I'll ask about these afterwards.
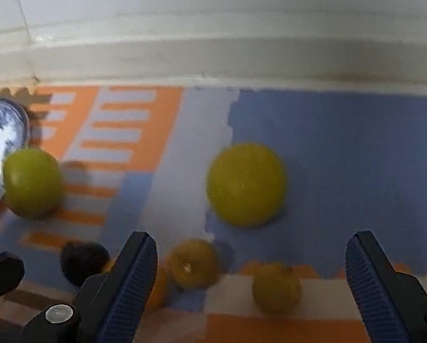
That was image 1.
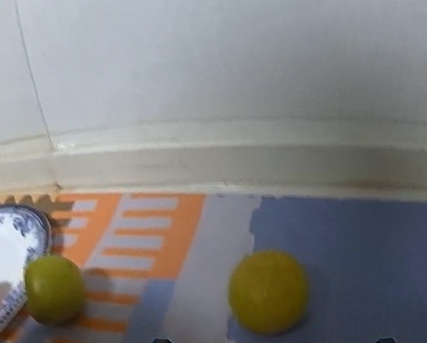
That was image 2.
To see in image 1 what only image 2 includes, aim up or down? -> up
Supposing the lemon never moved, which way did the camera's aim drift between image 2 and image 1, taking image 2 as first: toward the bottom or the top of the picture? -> the bottom
